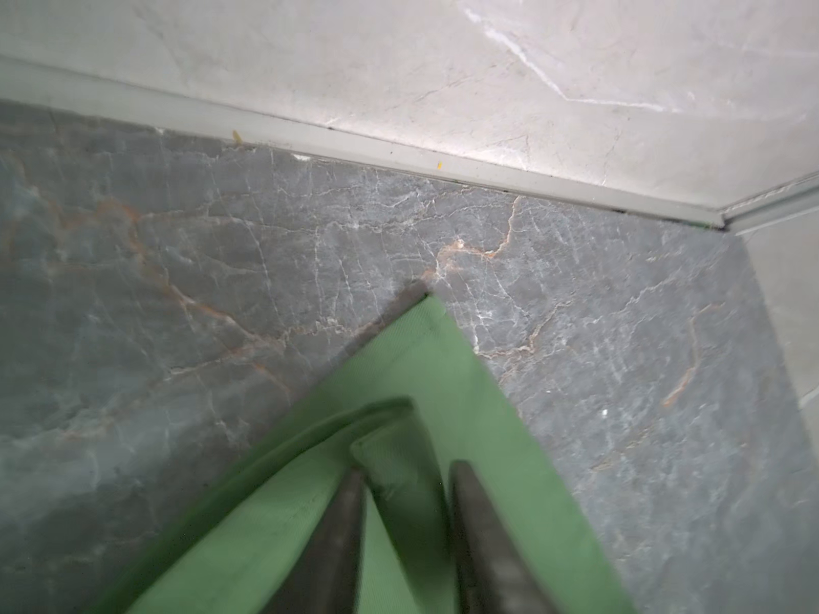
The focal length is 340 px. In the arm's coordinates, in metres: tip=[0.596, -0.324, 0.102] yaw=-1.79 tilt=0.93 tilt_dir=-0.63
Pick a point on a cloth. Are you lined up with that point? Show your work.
Cloth: at (253, 517)
Where the gripper would land, going straight down: (330, 465)
Error right in the picture ≈ -0.031 m
Error up in the picture ≈ -0.015 m
Picture right, in the arm's axes = (cos(yaw), sin(yaw)) = (cos(-1.79), sin(-1.79)) = (-0.217, -0.976)
Picture up, in the arm's axes = (-sin(yaw), cos(yaw)) = (0.976, -0.217)
Move = error right * picture right + error up * picture up = -0.031 * (-0.217, -0.976) + (-0.015) * (0.976, -0.217) = (-0.008, 0.034) m
New position = tip + move = (0.596, -0.324) + (-0.008, 0.034) = (0.588, -0.290) m
Distance to move = sqrt((-0.008)^2 + 0.034^2) = 0.035 m
Lined up (within 0.02 m)? 0.035 >= 0.02, so no
